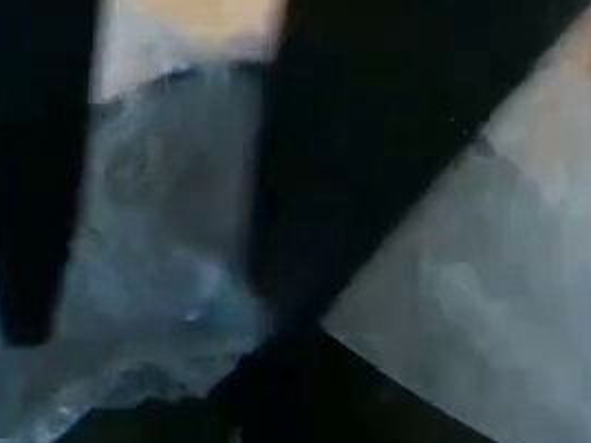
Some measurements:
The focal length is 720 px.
Point <309, 397> appears at a camera distance of 7.4 cm.
From the viewpoint of this photo, point <340, 417> is 6.9 cm away.
The range from the camera to point <133, 424> is 6.3 cm.
From the viewpoint of this photo, point <318, 435> is 7.0 cm away.
Comparing how far point <347, 395> and point <534, 109> are from the camera, the nearer is point <347, 395>.
